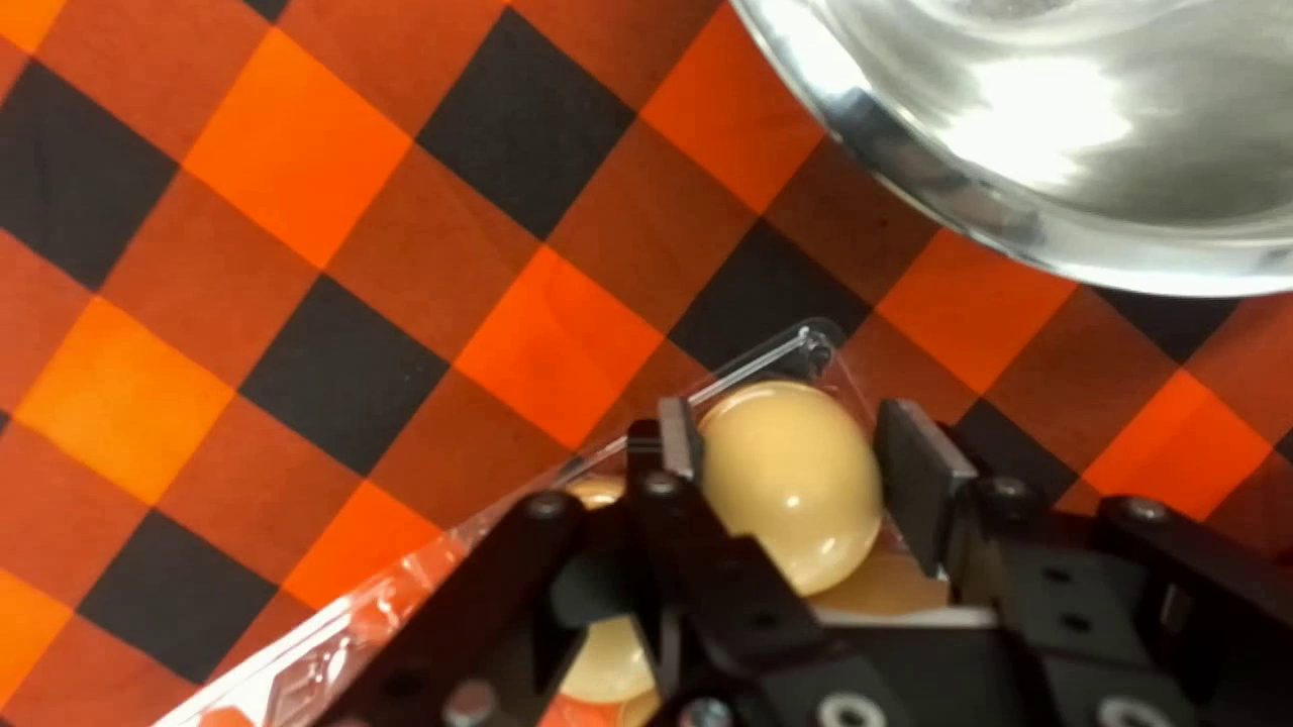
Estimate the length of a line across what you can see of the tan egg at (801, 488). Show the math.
Actual size ~ 4.5 cm
Opposite edges: (729, 393), (861, 565)
Apparent size = sqrt((861 - 729)**2 + (565 - 393)**2) = 217 px
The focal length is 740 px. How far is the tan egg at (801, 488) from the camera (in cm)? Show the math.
Distance = focal length * actual size / apparent size = 740 * 4.5 / 217 = 15.3 cm
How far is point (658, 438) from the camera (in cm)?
15.6
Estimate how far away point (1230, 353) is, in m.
0.210
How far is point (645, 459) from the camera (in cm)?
14.4
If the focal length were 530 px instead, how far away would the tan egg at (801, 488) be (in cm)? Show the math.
Distance = focal length * actual size / apparent size = 530 * 4.5 / 217 = 11.0 cm
